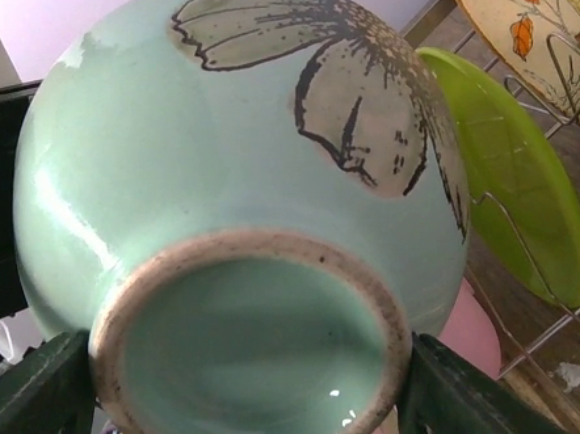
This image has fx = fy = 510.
**Is it the spot at pixel <559, 11> or the spot at pixel <116, 171> that's farther from the camera?**
the spot at pixel <559, 11>

**The spot at pixel <549, 15> — depth?**
29.8 cm

**Find the depth of the spot at pixel <62, 418>.**
8.0 cm

**Distance of the spot at pixel <281, 17> from the lens?**
9.6 cm

**Quick check: how far is the spot at pixel <281, 17> from the spot at pixel <549, 15>?**
26.2 cm

